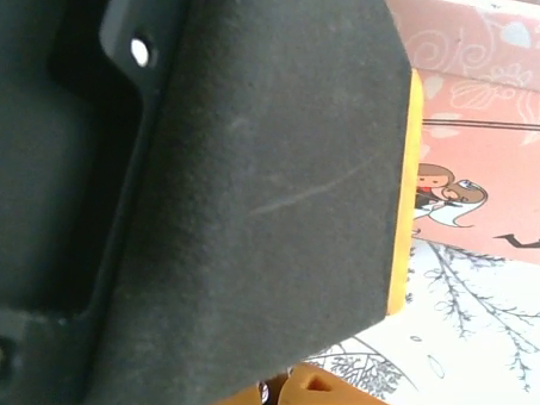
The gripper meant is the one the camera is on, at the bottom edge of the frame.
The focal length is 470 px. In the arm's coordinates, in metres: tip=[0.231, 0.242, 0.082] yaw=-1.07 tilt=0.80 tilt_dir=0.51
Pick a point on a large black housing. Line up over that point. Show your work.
Large black housing: at (130, 168)
Where the gripper would land: (275, 385)
Error right in the image: about -0.011 m
Error up in the image: about 0.017 m
Image right, in the arm's axes = (cos(yaw), sin(yaw)) = (cos(-1.07), sin(-1.07)) = (0.480, -0.877)
Image up, in the arm's axes = (-sin(yaw), cos(yaw)) = (0.877, 0.480)
Move = error right * image right + error up * image up = -0.011 * (0.480, -0.877) + 0.017 * (0.877, 0.480) = (0.010, 0.018) m
New position = tip + move = (0.231, 0.242) + (0.010, 0.018) = (0.241, 0.260) m
Distance to move = sqrt(0.010^2 + 0.018^2) = 0.021 m
Lined up already (within 0.02 m)? 0.021 >= 0.02, so no
